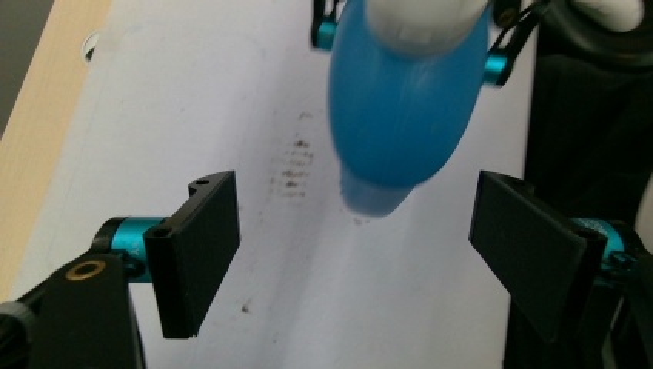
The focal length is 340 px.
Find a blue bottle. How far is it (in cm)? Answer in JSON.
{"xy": [402, 97], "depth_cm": 10.4}
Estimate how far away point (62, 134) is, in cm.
39.8
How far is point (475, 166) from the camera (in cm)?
35.9
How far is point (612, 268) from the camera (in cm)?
6.7
